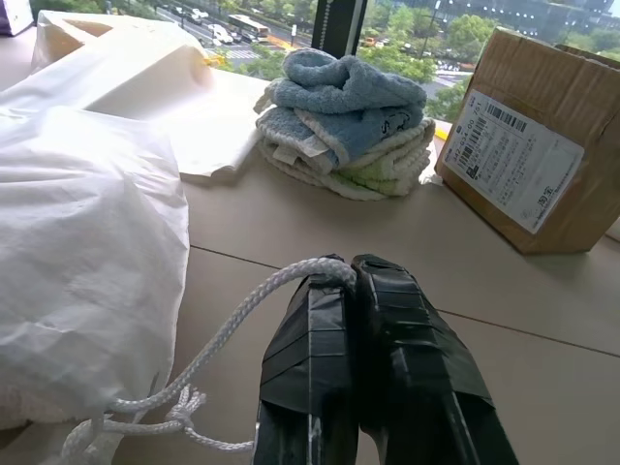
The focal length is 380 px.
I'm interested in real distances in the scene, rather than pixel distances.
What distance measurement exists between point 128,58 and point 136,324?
13.31 inches

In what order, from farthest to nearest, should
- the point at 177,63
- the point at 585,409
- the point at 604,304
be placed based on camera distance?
the point at 177,63 > the point at 604,304 > the point at 585,409

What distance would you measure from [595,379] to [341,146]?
0.720 feet

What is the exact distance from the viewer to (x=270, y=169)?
0.348 meters

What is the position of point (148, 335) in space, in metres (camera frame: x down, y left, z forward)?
(0.037, 0.056, 0.136)

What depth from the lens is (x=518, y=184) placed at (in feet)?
0.995

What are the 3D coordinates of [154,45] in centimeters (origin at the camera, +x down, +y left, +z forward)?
(-19.9, 15.9, 40.2)

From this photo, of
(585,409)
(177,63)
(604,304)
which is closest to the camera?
(585,409)

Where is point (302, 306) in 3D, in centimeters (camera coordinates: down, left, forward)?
(1.4, 0.0, 7.2)

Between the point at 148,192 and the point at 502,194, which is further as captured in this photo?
the point at 502,194

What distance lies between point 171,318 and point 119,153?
120 millimetres

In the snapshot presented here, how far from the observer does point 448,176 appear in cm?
37.3

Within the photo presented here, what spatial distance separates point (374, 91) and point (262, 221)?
136 mm

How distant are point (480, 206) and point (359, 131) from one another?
0.130 m

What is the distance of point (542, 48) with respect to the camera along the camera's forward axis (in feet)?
0.911

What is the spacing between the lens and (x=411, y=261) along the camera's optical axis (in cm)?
27.7

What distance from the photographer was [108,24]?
441 millimetres

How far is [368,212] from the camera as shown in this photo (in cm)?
31.9

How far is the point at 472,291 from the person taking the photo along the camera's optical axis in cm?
26.1

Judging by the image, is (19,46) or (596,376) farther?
(19,46)

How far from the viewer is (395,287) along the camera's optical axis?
74mm

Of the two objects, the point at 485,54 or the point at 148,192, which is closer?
the point at 148,192
